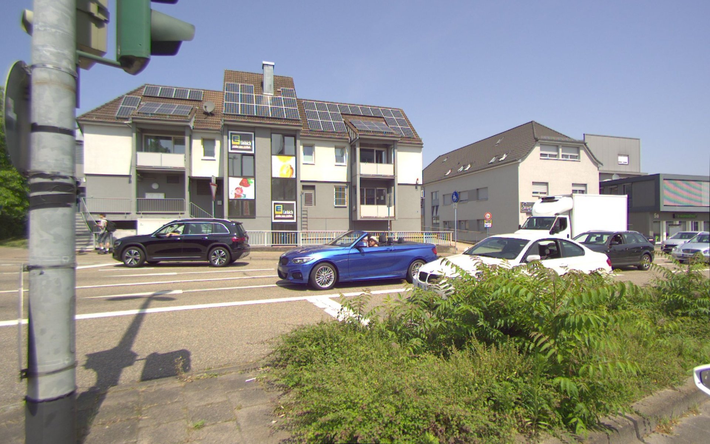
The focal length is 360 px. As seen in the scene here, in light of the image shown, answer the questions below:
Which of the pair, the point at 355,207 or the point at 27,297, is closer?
the point at 27,297

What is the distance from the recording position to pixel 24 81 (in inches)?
75.0

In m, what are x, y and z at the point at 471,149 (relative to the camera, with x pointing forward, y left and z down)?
(45.23, -14.13, -8.94)

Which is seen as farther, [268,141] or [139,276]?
[268,141]

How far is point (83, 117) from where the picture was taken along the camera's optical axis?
75.8ft

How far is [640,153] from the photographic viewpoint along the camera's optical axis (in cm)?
5052

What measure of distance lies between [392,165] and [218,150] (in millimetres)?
12866

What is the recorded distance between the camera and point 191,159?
25.2 m

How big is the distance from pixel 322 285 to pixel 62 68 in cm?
692

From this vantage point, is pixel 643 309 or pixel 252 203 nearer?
pixel 643 309

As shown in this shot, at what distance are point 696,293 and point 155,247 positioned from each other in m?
13.8

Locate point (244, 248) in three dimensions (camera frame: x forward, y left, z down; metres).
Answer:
(12.97, 4.03, 0.82)

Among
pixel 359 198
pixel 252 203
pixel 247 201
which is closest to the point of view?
pixel 252 203

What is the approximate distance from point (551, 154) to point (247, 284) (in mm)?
40025

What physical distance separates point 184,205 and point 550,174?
105 ft

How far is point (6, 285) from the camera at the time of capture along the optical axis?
26.5 ft

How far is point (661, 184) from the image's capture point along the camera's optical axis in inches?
1489

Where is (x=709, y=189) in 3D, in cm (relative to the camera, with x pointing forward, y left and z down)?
(4024, -3885, -373)

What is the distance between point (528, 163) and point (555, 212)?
17659 mm

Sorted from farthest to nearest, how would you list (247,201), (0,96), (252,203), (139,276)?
1. (247,201)
2. (252,203)
3. (139,276)
4. (0,96)

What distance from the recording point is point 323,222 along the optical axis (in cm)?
2810

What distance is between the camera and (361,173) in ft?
90.7

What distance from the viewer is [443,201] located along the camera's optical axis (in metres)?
45.7
